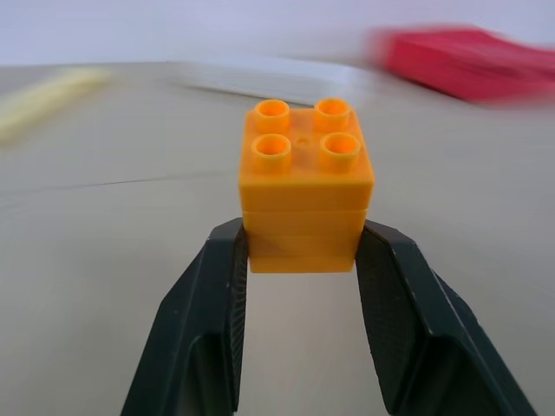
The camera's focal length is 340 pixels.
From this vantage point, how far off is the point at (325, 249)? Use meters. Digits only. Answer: 0.093
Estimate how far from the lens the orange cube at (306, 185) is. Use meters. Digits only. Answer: 0.079
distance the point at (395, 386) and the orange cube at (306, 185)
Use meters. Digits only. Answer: 0.046
